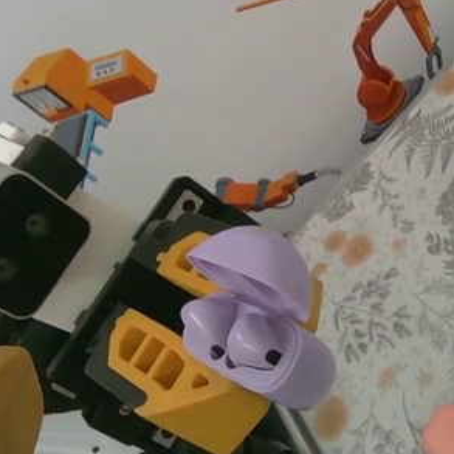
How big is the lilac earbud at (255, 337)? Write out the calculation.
True size ~ 1.4 cm
Opposite edges: (252, 368), (258, 313)
Size in pixels = sqrt((258 - 252)**2 + (368 - 313)**2) = 55 px
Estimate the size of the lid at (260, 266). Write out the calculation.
True size ~ 3.4 cm
Opposite edges: (205, 241), (312, 290)
Size in pixels = sqrt((312 - 205)**2 + (290 - 241)**2) = 118 px
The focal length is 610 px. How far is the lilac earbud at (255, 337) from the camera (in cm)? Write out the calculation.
Distance = focal length * true size / size in pixels = 610 * 1.4 / 55 = 15.5 cm
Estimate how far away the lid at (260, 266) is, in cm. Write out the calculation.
Distance = focal length * true size / size in pixels = 610 * 3.4 / 118 = 17.6 cm
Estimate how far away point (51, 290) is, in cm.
22.1
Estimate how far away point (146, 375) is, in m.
0.19
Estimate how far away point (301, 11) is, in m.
0.74
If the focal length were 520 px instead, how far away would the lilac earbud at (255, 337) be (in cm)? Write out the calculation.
Distance = focal length * true size / size in pixels = 520 * 1.4 / 55 = 13.2 cm
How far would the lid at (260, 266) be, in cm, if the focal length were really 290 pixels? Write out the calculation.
Distance = focal length * true size / size in pixels = 290 * 3.4 / 118 = 8.4 cm
